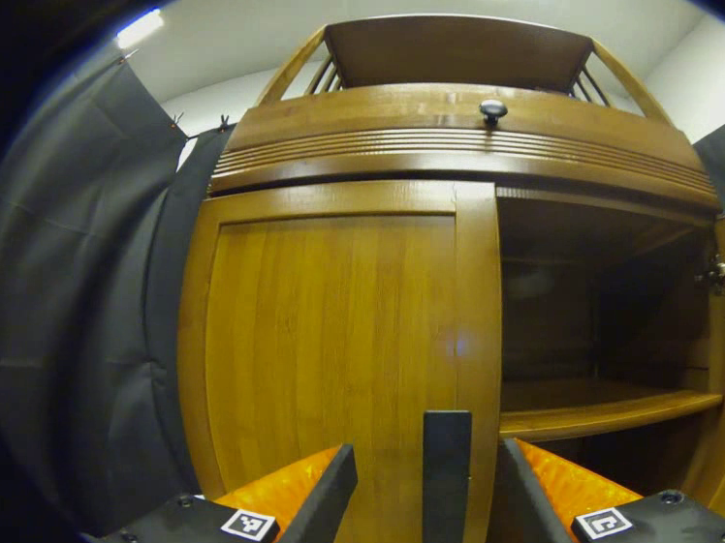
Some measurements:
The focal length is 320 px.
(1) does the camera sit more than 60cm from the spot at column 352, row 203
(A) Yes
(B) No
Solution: B
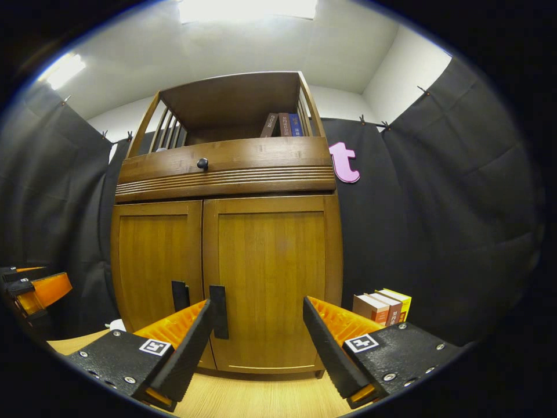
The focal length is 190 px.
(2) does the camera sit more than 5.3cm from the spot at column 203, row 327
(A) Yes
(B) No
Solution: A
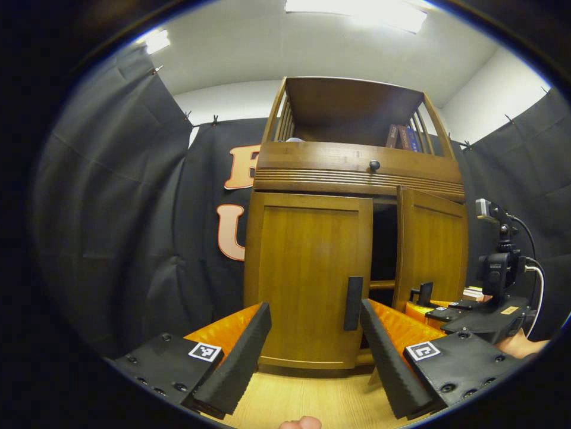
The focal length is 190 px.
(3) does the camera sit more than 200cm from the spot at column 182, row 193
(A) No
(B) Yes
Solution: A
